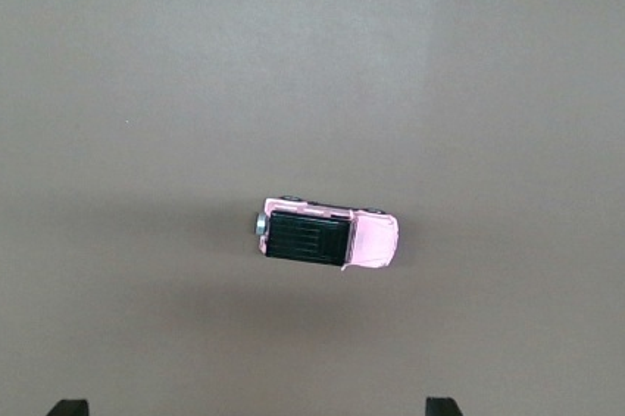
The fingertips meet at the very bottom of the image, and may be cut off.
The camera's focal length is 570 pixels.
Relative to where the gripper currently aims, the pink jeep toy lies 1.9 cm right and 0.2 cm up.
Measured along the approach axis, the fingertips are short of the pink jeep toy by 32.9 cm.
